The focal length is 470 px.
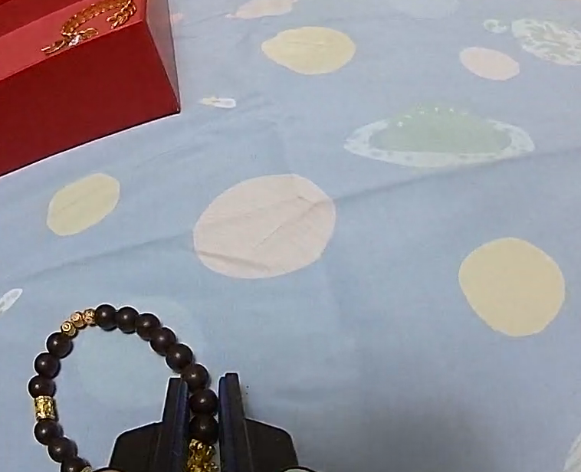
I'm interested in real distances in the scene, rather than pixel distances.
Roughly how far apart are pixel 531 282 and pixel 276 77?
0.472 ft

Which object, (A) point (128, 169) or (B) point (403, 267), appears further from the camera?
(A) point (128, 169)

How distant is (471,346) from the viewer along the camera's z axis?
0.122 metres

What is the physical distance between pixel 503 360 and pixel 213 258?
9.6 cm

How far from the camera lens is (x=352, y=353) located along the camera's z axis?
0.127 m

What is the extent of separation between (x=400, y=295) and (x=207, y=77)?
149 millimetres

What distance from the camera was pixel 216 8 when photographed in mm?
276

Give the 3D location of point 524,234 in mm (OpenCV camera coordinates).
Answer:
(78, -2, 142)

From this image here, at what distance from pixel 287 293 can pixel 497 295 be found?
0.064m

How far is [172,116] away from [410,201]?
0.378 feet

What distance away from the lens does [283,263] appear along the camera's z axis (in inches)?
5.84

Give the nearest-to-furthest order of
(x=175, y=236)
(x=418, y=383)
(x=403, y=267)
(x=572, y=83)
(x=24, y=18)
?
(x=418, y=383) < (x=403, y=267) < (x=175, y=236) < (x=572, y=83) < (x=24, y=18)

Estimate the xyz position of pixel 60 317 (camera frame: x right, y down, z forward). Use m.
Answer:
(-0.079, 0.028, 0.147)

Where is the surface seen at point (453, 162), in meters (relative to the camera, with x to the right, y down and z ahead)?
(0.060, -0.027, 0.165)

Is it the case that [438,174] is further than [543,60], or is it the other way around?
[543,60]

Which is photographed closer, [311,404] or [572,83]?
[311,404]

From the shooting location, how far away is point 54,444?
0.116m

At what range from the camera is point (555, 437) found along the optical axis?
10.3cm

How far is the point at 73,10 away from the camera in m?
0.337

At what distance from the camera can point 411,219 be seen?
15.2 centimetres

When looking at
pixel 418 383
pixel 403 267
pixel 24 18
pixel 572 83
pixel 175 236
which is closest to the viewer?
pixel 418 383

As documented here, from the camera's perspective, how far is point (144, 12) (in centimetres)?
17.5

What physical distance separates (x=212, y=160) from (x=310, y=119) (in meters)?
0.043
